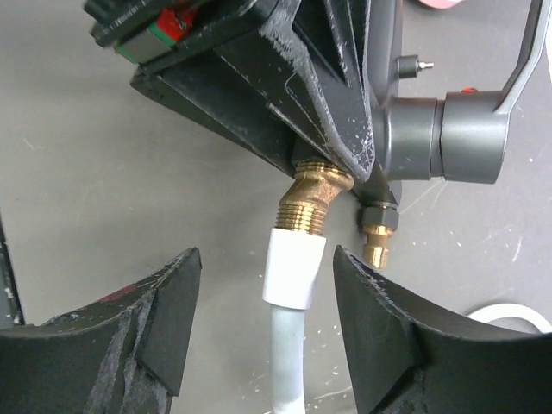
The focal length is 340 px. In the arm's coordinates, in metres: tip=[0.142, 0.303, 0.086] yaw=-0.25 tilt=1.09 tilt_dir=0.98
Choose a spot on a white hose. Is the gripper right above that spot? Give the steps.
White hose: at (294, 258)
Going straight down, the gripper lands at: (267, 255)
Gap right in the picture: about -0.006 m, ignoring height (the point only appears right of the landing spot because of the viewpoint)
Gap up in the picture: about -0.001 m
Picture right, in the arm's axes = (cos(yaw), sin(yaw)) = (cos(-0.25), sin(-0.25)) = (0.969, -0.247)
Picture up, in the arm's axes = (-sin(yaw), cos(yaw)) = (0.247, 0.969)
Move = gap right * picture right + gap up * picture up = -0.006 * (0.969, -0.247) + (-0.001) * (0.247, 0.969) = (-0.006, 0.001) m
New position = tip + move = (0.142, 0.303) + (-0.006, 0.001) = (0.136, 0.304) m
Distance to move = sqrt((-0.006)^2 + 0.001^2) = 0.006 m
Lined up (within 0.02 m)? 0.006 < 0.02, so yes
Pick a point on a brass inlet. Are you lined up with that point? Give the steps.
Brass inlet: at (319, 183)
Going straight down, the gripper lands at: (267, 255)
Gap right in the picture: about 0.005 m
Gap up in the picture: about 0.028 m
Picture right, in the arm's axes = (cos(yaw), sin(yaw)) = (cos(-0.25), sin(-0.25)) = (0.969, -0.247)
Picture up, in the arm's axes = (-sin(yaw), cos(yaw)) = (0.247, 0.969)
Move = gap right * picture right + gap up * picture up = 0.005 * (0.969, -0.247) + 0.028 * (0.247, 0.969) = (0.012, 0.026) m
New position = tip + move = (0.142, 0.303) + (0.012, 0.026) = (0.154, 0.329) m
Distance to move = sqrt(0.012^2 + 0.026^2) = 0.029 m
Lined up (within 0.02 m)? 0.029 >= 0.02, so no
